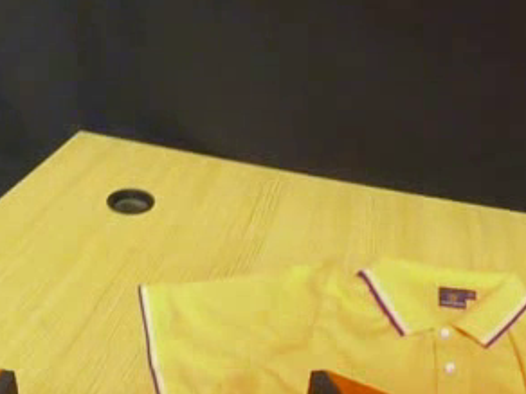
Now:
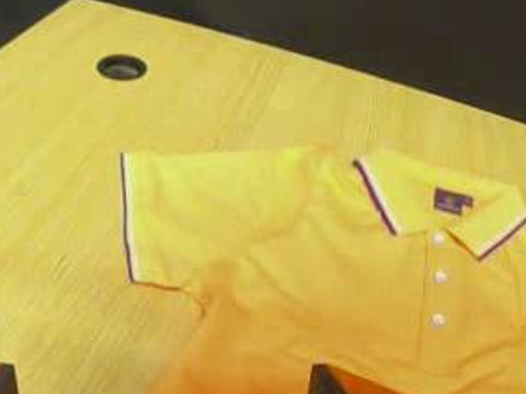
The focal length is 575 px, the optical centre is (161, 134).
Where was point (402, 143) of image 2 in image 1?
[403, 250]
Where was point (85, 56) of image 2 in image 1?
[94, 192]
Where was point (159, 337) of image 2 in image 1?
out of view
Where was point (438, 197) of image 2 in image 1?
[442, 295]
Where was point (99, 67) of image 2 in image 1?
[109, 202]
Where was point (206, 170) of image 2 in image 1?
[219, 292]
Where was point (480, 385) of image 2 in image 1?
out of view
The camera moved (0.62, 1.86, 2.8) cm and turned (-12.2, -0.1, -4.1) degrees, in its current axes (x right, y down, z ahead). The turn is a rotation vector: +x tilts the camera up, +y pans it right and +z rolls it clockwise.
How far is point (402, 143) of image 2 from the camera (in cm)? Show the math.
Match in image 1: (403, 250)
Lens distortion: too large to triangulate
Estimated depth ≈ 47.7 cm
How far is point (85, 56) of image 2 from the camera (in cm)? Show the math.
Match in image 1: (94, 192)
Lens distortion: too large to triangulate
Estimated depth ≈ 54.1 cm
